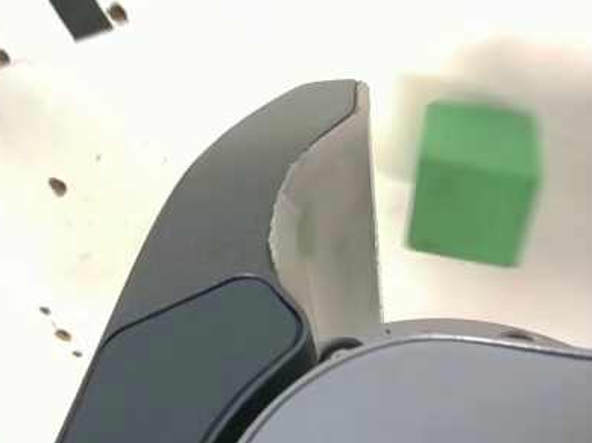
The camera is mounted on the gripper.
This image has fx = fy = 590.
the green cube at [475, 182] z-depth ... 192 millimetres
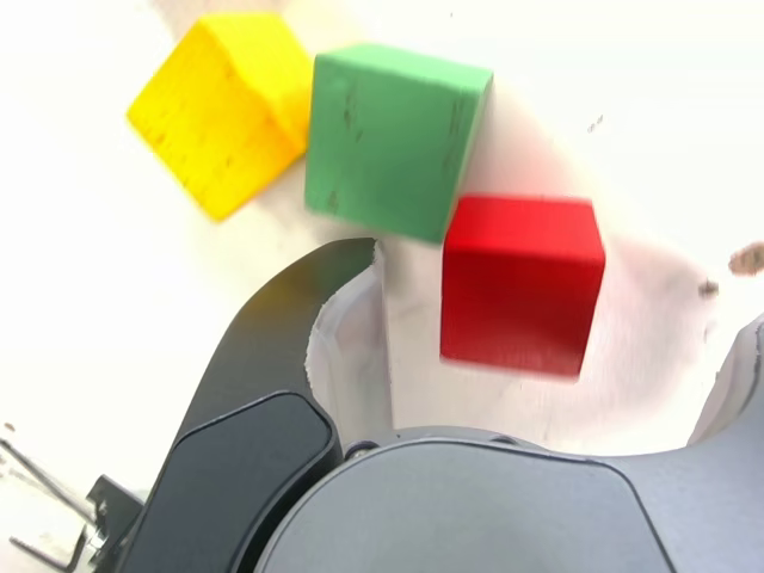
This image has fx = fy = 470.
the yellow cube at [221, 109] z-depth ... 120 millimetres
